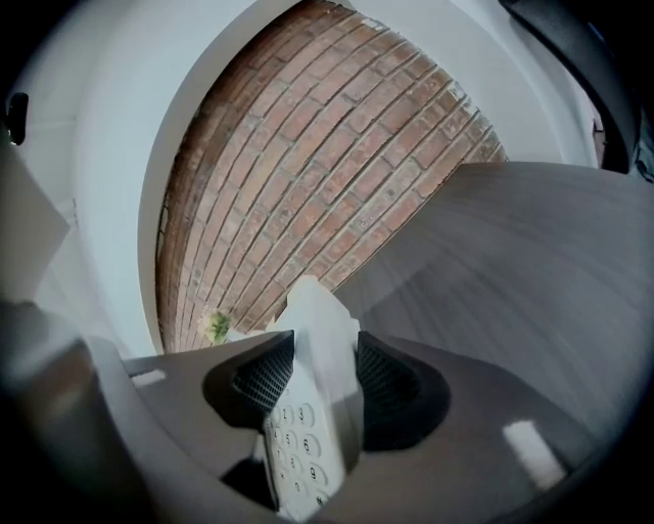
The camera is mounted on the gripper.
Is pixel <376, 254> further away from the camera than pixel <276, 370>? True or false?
true
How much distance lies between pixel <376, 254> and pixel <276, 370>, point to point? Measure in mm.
~410 millimetres
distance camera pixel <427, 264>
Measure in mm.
~253 millimetres
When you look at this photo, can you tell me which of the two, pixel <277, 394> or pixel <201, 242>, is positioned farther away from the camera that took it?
pixel <201, 242>
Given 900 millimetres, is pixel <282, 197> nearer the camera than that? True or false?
true
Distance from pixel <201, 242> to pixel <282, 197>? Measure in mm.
~375 millimetres
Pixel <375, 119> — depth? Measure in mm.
~305 millimetres
